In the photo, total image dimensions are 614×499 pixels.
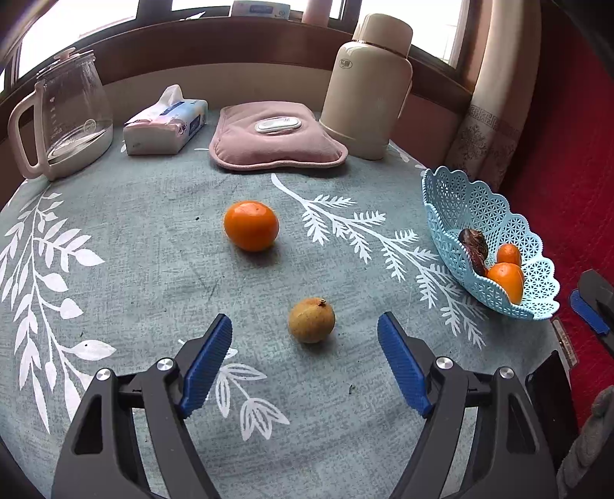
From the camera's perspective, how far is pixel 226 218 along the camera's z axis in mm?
167

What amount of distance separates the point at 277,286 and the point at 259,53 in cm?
50.0

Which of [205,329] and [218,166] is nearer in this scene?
[205,329]

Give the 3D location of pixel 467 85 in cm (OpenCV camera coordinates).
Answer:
(64.3, -66.3, 58.3)

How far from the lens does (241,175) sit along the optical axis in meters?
0.240

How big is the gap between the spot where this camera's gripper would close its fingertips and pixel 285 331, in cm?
2.3

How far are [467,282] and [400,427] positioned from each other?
4.83 inches

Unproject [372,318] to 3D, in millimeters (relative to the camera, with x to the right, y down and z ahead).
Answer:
(48, 46, 158)

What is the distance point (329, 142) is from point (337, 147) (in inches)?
0.60

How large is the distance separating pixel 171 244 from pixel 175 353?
90 millimetres

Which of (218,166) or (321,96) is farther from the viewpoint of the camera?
(321,96)

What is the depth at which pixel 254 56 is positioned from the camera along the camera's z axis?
36.5 cm

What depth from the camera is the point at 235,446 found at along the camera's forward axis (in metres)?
0.090

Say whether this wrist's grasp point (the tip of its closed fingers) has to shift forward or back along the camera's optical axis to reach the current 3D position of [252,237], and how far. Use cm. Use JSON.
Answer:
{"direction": "forward", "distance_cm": 3.4}

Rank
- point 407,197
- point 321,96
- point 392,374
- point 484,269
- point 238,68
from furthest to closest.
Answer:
point 321,96 > point 238,68 > point 407,197 > point 484,269 > point 392,374

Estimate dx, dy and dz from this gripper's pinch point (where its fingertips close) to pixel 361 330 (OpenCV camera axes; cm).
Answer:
(3.9, 1.7, 2.0)

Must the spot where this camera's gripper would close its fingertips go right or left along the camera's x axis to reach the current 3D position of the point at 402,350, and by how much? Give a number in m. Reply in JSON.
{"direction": "right", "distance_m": 0.040}

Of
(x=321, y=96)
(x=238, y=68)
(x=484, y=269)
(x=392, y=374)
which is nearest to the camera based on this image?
(x=392, y=374)

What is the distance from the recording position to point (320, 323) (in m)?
0.129

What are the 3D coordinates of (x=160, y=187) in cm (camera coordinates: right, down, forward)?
(-15.1, -6.9, 20.7)

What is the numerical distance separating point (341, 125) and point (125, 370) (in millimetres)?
383

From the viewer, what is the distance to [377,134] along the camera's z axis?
32.2 cm

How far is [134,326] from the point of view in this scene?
12.0cm

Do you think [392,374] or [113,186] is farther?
[113,186]

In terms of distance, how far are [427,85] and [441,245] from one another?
0.682m

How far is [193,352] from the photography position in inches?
3.09

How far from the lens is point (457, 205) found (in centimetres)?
26.4
